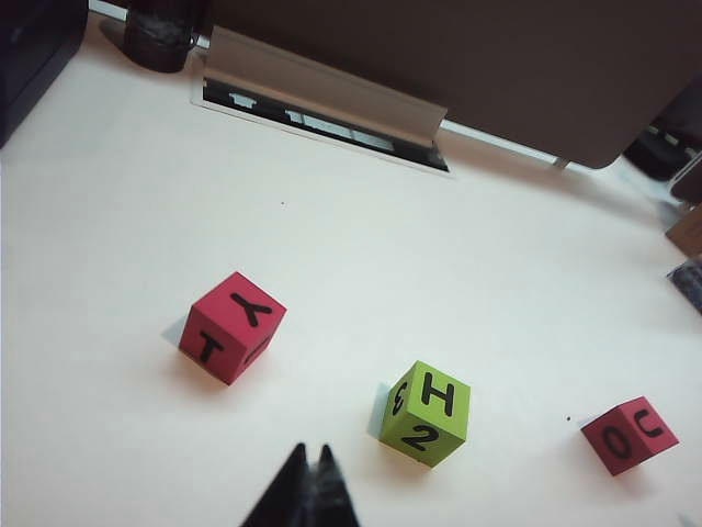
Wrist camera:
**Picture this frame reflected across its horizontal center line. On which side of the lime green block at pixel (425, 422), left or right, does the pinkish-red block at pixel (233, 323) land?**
left

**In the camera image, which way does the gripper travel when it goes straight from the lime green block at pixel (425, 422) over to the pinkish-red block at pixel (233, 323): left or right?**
left

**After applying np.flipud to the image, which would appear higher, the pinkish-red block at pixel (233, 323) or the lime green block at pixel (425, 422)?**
the lime green block

